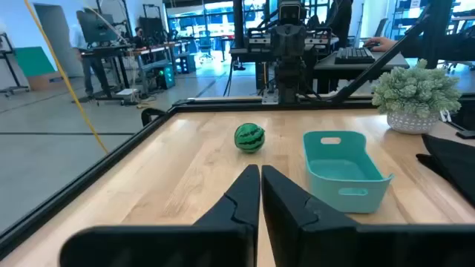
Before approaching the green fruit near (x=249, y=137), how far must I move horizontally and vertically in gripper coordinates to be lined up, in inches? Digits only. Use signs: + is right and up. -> (0.3, -4.1)
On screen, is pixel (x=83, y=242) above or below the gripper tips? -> below
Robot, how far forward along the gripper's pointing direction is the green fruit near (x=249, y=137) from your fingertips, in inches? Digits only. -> 13.2
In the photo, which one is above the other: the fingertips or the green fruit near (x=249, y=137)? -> the green fruit near (x=249, y=137)
